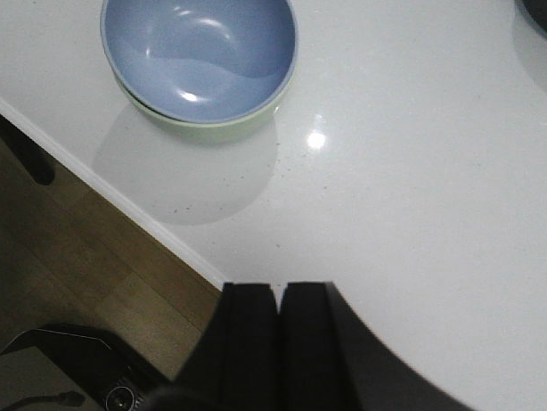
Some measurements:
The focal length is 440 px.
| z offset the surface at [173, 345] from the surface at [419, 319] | 72.0 cm. |
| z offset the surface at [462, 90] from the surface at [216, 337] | 30.1 cm. |
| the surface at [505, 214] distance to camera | 34.3 cm. |
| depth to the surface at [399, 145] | 36.3 cm. |
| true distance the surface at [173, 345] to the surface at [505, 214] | 85.9 cm. |
